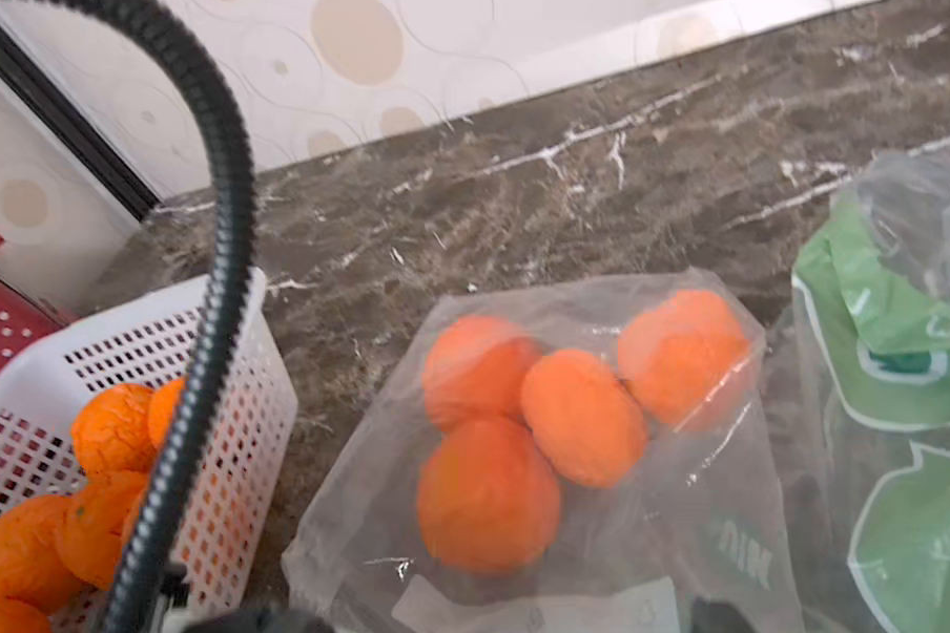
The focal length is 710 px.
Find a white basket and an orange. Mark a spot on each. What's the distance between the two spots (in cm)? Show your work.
White basket: at (126, 344), depth ≈ 54.7 cm
Orange: at (491, 506), depth ≈ 35.5 cm
Gap across the image ≈ 29.2 cm
Depth gap = 54.7 - 35.5 = 19.2 cm
Total distance = √(gap across the image² + depth gap²) = √(29.2² + 19.2²) = 34.9 cm
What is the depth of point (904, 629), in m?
0.26
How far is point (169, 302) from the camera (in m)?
0.53
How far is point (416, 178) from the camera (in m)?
0.71
